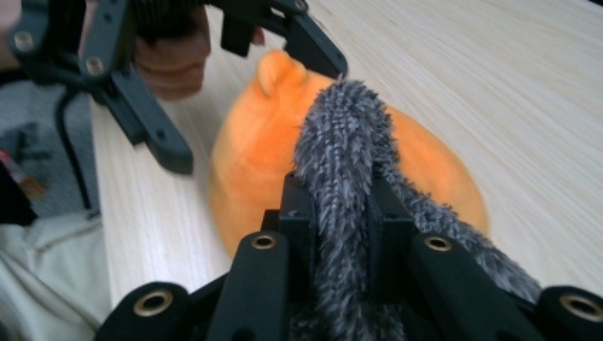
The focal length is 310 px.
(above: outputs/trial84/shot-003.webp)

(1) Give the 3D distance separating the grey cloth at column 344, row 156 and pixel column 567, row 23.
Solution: 44.5 cm
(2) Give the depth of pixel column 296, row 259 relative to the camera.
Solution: 7.4 cm
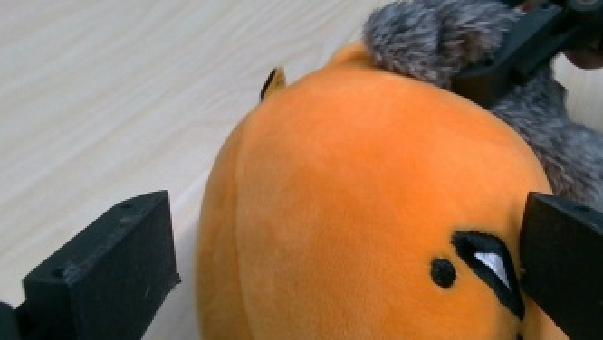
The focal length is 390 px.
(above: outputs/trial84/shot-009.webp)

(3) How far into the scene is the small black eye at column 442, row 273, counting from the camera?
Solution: 8.1 cm
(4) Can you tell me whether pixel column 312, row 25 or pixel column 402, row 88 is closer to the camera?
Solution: pixel column 402, row 88
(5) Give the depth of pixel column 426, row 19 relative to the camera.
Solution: 12.9 cm
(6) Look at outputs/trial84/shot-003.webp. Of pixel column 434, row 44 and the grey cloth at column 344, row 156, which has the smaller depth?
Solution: the grey cloth at column 344, row 156
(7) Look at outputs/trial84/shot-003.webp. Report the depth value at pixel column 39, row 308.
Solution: 25.2 cm
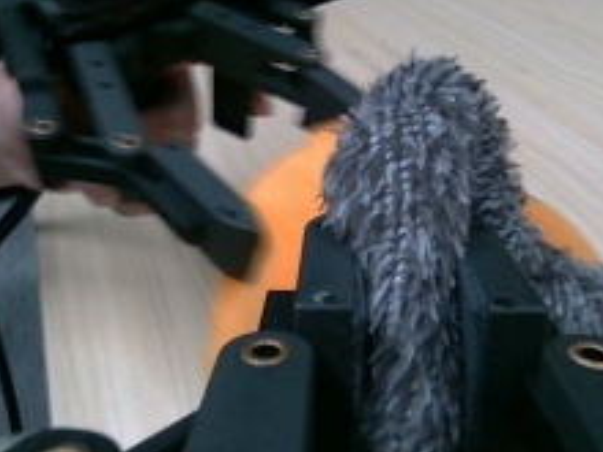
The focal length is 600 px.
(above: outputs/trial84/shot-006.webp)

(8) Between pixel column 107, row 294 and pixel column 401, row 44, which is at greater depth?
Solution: pixel column 401, row 44
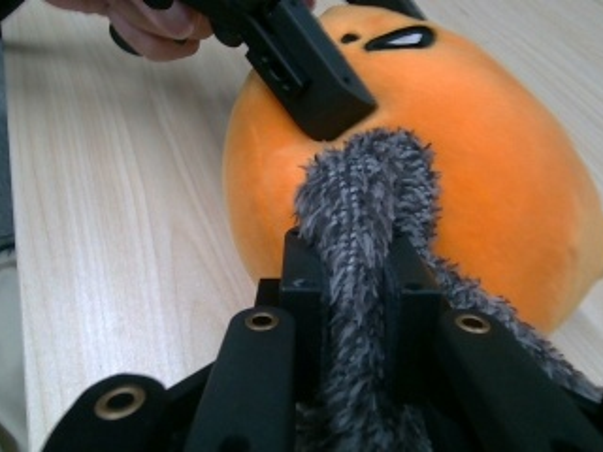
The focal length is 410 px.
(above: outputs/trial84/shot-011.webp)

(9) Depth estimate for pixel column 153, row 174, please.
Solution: 21.1 cm
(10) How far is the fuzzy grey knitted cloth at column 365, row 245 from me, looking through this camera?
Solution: 8.3 cm
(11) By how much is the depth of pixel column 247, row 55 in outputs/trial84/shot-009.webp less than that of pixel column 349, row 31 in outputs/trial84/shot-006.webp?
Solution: 22.7 cm
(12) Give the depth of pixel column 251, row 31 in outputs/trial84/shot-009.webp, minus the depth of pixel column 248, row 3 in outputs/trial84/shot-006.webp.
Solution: 9.0 cm
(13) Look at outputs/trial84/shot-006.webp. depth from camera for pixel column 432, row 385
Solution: 7.5 cm
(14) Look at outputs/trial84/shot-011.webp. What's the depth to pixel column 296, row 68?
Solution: 9.6 cm
